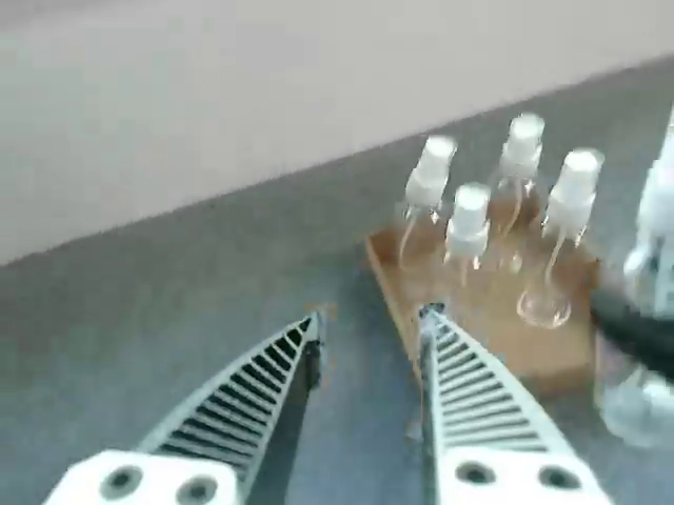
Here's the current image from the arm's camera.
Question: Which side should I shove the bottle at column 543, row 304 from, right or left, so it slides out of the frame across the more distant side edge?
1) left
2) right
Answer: 2

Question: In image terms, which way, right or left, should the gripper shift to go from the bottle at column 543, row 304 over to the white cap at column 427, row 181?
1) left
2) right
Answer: 1

